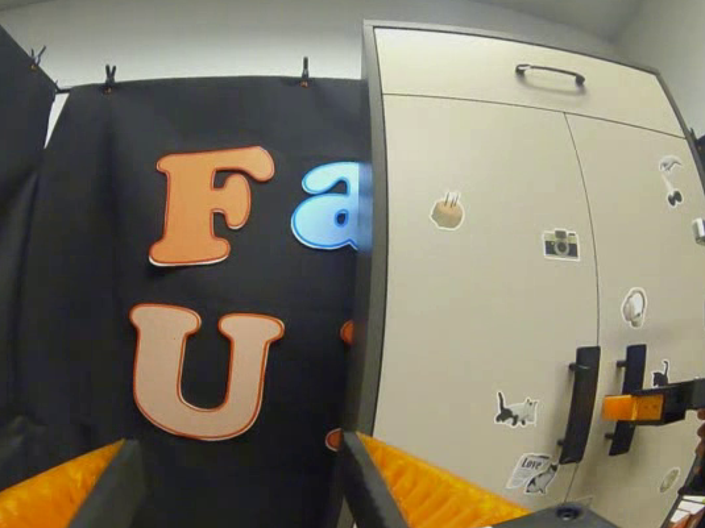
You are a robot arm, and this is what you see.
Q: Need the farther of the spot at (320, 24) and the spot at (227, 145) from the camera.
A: spot at (320, 24)
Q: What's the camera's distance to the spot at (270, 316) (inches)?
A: 33.1
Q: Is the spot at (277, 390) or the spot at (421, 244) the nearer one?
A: spot at (421, 244)
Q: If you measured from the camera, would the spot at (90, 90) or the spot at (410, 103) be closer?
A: spot at (410, 103)
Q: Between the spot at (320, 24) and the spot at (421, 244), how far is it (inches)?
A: 83.1
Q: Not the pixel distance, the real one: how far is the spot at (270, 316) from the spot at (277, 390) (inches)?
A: 6.8
